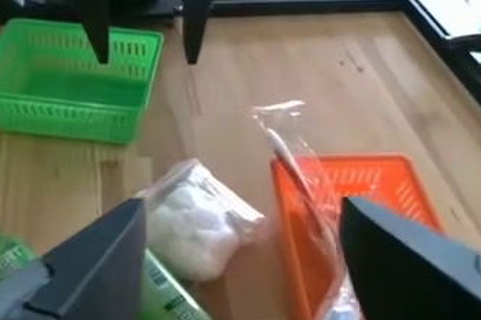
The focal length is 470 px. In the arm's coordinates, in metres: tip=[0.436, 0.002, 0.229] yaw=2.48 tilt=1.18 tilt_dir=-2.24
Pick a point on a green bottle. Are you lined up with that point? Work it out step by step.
Green bottle: pixel (167, 306)
Spot straight below the gripper: below the picture
Error right in the picture: about -0.029 m
Error up in the picture: about 0.076 m
Picture right, in the arm's axes = (cos(yaw), sin(yaw)) = (cos(2.48), sin(2.48)) = (-0.789, 0.614)
Picture up, in the arm's axes = (-sin(yaw), cos(yaw)) = (-0.614, -0.789)
Move = error right * picture right + error up * picture up = -0.029 * (-0.789, 0.614) + 0.076 * (-0.614, -0.789) = (-0.024, -0.078) m
Target = tip + move = (0.436, 0.002) + (-0.024, -0.078) = (0.412, -0.076) m
Length of the move = sqrt((-0.024)^2 + (-0.078)^2) = 0.082 m
Lined up (within 0.02 m)? 0.082 >= 0.02, so no
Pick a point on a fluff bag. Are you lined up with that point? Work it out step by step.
Fluff bag: pixel (197, 220)
Spot straight below the gripper: below the picture
Error right in the picture: about -0.011 m
Error up in the picture: about 0.144 m
Picture right, in the arm's axes = (cos(yaw), sin(yaw)) = (cos(2.48), sin(2.48)) = (-0.789, 0.614)
Picture up, in the arm's axes = (-sin(yaw), cos(yaw)) = (-0.614, -0.789)
Move = error right * picture right + error up * picture up = -0.011 * (-0.789, 0.614) + 0.144 * (-0.614, -0.789) = (-0.080, -0.120) m
Target = tip + move = (0.436, 0.002) + (-0.080, -0.120) = (0.356, -0.118) m
Length of the move = sqrt((-0.080)^2 + (-0.120)^2) = 0.144 m
Lined up (within 0.02 m)? 0.144 >= 0.02, so no
